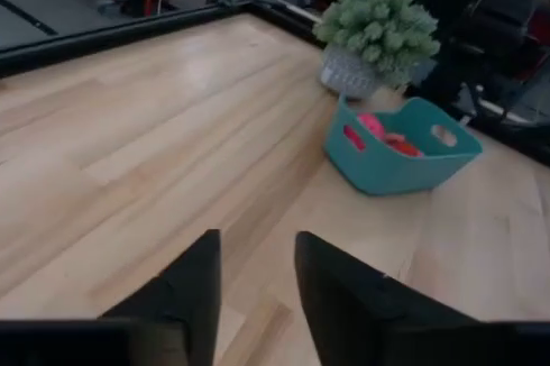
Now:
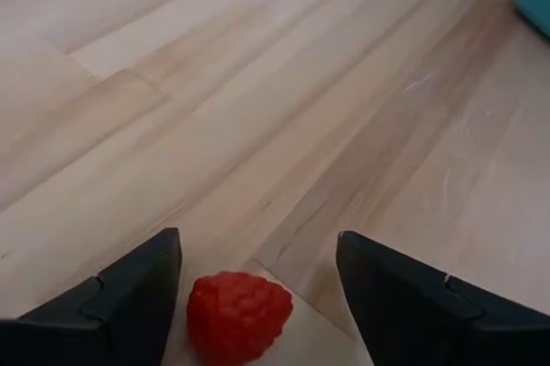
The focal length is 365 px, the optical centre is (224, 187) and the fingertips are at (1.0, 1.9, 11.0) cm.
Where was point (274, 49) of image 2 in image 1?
[195, 173]
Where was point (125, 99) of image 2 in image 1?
[117, 196]
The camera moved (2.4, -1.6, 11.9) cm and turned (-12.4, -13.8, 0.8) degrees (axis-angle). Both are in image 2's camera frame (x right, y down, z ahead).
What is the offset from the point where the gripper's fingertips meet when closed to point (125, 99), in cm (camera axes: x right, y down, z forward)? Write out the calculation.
Match in image 1: (117, 196)
Lens distortion: small
With the camera's turn undone = (117, 196) rotated by (12.4, 13.8, -0.8) degrees = (207, 118)
Shift in x = 207 − 125 = 82 px
Pixels from centre = 207 − 224 = -17 px
Depth = (focal length × move right − pixels from centre × move ahead) ÷ shift = (365 × 2.4 − (-17) × 11.9) ÷ 82 = (876 − (-202.3)) ÷ 82 = 1078.3 ÷ 82 = 13.1 cm
Right of the camera = (x − centre x) × depth ÷ focal length = (125 − 224) × 13.1 ÷ 365 = -3.6 cm
Down from the camera = (y − centre y) × depth ÷ focal length = (99 − 187) × 13.1 ÷ 365 = -3.2 cm
From the fingertips = (right, down, depth) − fingertips = (-3.6, -3.2, 13.1) − (1.0, 1.9, 11.0) = (-4.6, -5.1, 2.1) cm
Is that point where the fingertips would close? no
